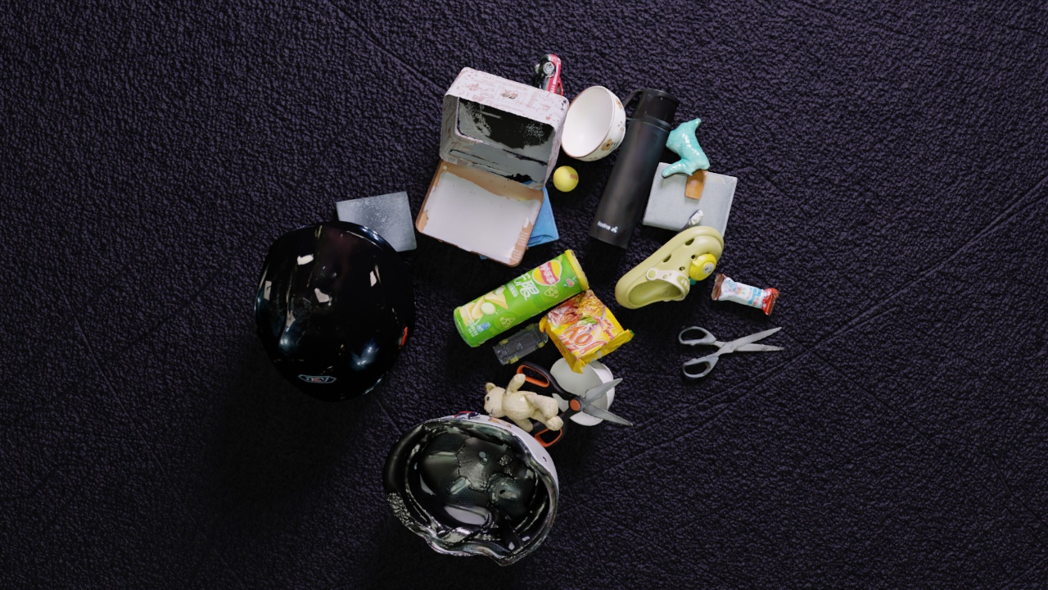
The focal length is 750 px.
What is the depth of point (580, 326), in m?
1.155
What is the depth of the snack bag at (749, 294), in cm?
121.1
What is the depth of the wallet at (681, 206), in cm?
118.9
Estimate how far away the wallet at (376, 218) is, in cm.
122.6
